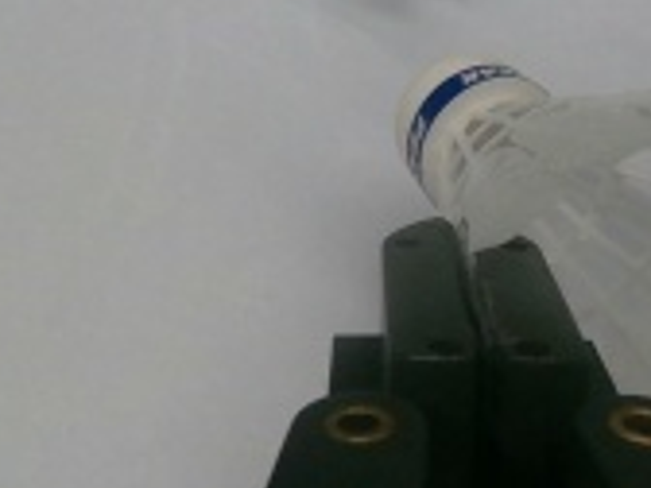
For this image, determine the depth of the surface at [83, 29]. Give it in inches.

approximately 9.0 inches

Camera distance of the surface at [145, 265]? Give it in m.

approximately 0.187 meters

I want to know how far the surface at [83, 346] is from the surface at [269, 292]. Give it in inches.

approximately 1.6 inches

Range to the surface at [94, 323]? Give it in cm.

approximately 18.3 centimeters

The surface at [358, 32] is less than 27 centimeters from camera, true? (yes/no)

yes

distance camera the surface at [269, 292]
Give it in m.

approximately 0.177 meters

